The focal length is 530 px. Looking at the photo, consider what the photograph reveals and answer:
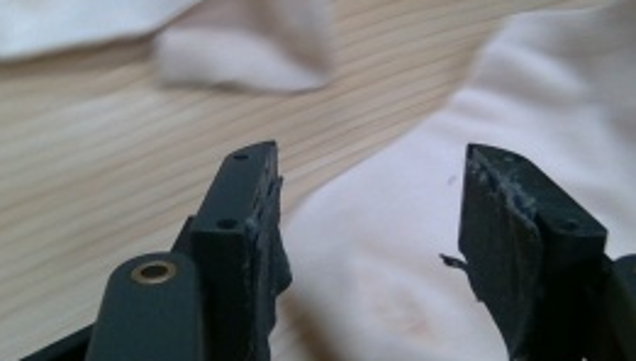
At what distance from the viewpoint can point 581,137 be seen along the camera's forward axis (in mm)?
188

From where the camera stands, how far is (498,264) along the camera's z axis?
88 mm

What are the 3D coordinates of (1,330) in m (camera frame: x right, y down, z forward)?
(-0.075, 0.035, 0.124)

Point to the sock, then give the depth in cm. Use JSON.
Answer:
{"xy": [534, 130], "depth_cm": 19.0}

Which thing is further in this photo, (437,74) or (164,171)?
(437,74)

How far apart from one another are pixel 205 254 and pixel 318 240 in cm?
7.8

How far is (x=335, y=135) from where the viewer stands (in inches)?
7.03

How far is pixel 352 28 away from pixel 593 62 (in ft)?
0.30

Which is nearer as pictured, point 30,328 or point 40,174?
point 30,328

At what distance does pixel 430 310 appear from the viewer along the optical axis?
0.453 ft

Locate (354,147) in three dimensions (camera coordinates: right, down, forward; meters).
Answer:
(0.012, -0.011, 0.177)

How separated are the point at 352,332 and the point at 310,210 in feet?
0.13

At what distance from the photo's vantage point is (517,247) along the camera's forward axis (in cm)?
8.0

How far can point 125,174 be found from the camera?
155 mm

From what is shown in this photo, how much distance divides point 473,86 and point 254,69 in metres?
0.08

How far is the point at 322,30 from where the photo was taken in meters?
0.18

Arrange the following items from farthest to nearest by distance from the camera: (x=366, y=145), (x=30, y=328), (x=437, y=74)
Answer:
1. (x=437, y=74)
2. (x=366, y=145)
3. (x=30, y=328)

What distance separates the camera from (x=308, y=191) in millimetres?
163
